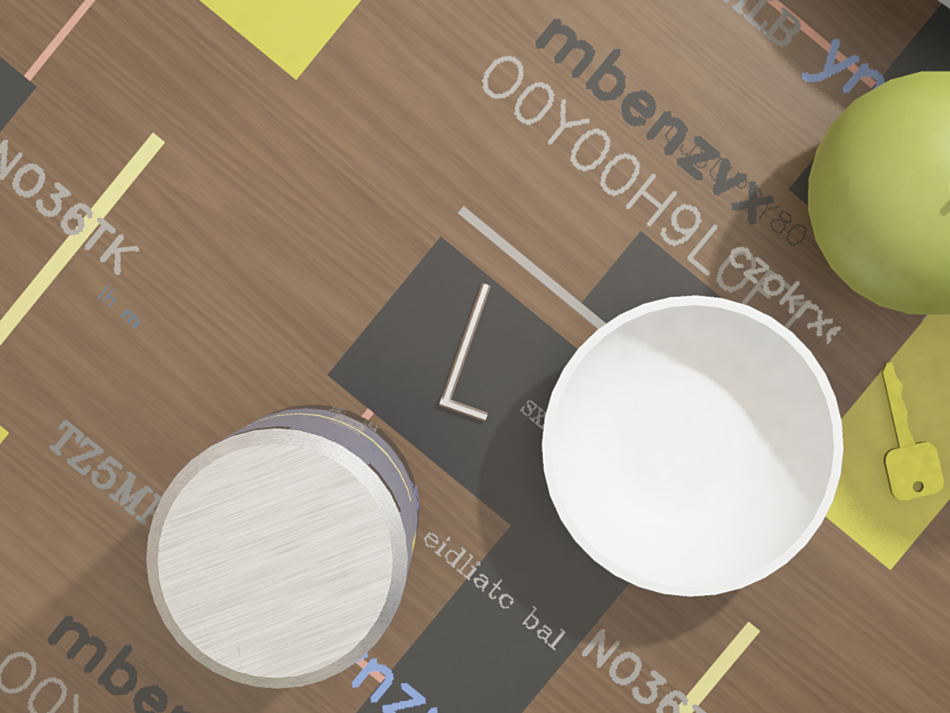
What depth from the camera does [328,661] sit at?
1.432 ft

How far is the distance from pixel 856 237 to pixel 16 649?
12.61 inches

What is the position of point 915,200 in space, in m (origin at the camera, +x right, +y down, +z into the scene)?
(0.134, -0.047, 0.472)

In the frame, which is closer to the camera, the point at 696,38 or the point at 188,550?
the point at 188,550

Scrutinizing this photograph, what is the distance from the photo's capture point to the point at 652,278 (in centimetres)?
54.3

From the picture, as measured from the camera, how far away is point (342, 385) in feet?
1.784

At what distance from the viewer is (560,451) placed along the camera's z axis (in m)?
0.525

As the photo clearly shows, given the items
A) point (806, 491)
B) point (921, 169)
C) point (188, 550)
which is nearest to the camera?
point (188, 550)

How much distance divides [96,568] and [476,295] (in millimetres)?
164

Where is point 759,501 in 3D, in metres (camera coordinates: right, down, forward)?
(0.099, 0.050, 0.537)

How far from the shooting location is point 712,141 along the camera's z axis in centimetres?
54.1

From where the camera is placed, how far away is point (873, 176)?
0.477 meters

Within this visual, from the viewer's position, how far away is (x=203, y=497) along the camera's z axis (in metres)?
0.435

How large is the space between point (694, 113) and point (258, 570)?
0.741 feet

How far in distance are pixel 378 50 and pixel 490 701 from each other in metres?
0.232

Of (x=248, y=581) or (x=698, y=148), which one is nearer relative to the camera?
(x=248, y=581)

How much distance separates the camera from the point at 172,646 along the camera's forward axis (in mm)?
547
